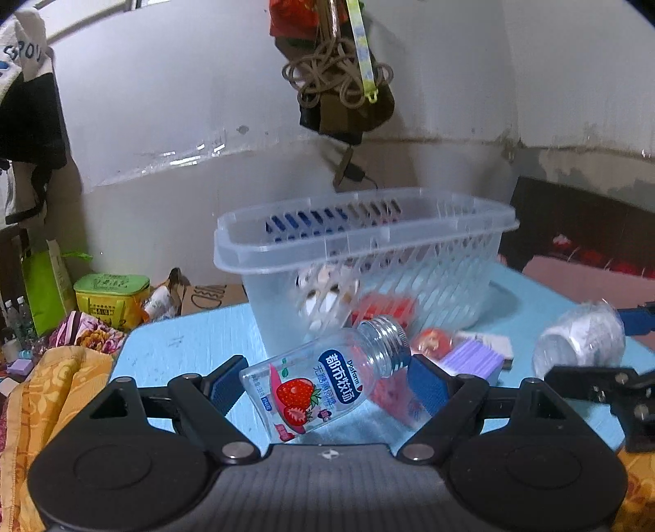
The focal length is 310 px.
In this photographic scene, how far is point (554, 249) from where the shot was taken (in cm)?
91.6

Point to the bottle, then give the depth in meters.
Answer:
(321, 389), 0.124 meters

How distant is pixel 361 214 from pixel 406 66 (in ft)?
3.004

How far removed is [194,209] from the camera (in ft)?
3.003

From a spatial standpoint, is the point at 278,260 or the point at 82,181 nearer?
the point at 278,260

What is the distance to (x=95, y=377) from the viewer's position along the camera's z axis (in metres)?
0.536

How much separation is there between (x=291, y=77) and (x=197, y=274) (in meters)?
0.709

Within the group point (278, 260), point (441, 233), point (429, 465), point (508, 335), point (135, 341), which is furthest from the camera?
point (135, 341)

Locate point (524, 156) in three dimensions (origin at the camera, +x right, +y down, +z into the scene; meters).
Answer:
(0.898, -0.605, 1.070)

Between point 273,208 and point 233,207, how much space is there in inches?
26.57

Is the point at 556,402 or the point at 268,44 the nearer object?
the point at 556,402

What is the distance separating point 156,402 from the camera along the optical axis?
8.4cm

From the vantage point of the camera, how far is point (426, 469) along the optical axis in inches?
1.94

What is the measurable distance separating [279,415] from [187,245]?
3.180 ft

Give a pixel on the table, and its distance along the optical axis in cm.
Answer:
[184,348], 31.2 cm

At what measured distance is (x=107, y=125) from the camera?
2.350 feet

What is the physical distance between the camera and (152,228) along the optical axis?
89.7 cm

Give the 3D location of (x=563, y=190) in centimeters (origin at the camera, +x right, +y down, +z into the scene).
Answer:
(94.0, -39.7, 88.9)

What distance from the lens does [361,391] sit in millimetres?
131
